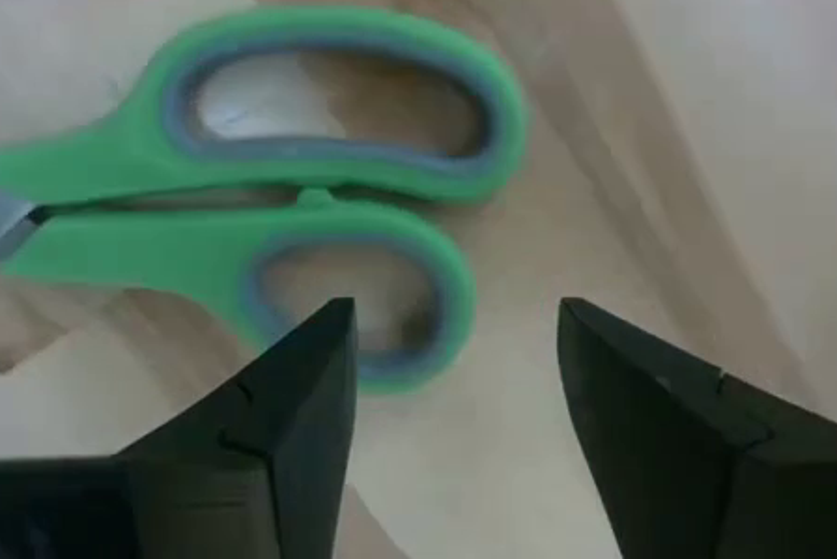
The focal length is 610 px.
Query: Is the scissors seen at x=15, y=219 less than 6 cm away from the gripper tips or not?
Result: no
